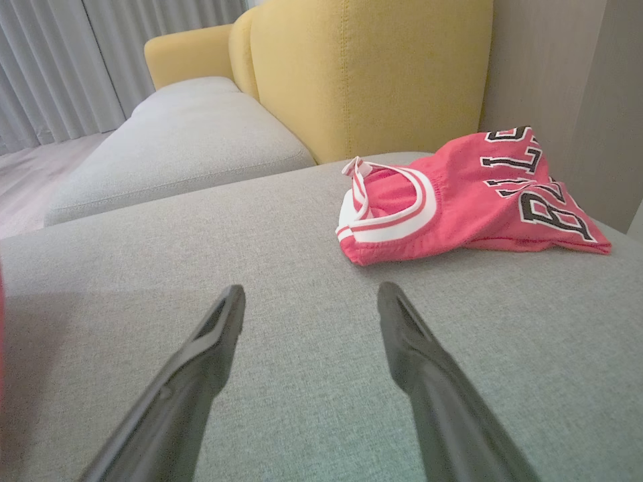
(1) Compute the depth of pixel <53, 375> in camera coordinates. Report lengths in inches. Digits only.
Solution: 7.5
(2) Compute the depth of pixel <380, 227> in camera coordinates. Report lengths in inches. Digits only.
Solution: 9.4
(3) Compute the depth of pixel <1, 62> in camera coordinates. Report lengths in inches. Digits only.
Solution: 110.1
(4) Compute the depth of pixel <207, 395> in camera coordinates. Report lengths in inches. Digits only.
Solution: 2.9
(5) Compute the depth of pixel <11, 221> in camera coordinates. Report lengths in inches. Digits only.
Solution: 58.5
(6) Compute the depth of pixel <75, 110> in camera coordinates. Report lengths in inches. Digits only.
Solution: 124.1
